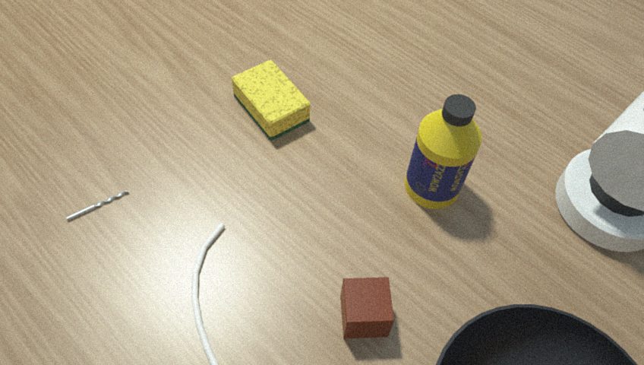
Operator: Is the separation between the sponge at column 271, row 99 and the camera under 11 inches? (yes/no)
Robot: no
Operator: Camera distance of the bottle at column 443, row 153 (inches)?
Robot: 21.9 inches
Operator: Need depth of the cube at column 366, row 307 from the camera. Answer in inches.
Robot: 20.5 inches
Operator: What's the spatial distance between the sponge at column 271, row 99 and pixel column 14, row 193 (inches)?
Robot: 11.9 inches
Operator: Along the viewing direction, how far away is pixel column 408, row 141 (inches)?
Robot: 27.1 inches
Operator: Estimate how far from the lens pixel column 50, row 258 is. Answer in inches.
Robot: 22.9 inches
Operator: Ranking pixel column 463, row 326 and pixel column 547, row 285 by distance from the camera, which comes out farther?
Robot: pixel column 547, row 285
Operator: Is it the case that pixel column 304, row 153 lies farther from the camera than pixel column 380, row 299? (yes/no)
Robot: yes
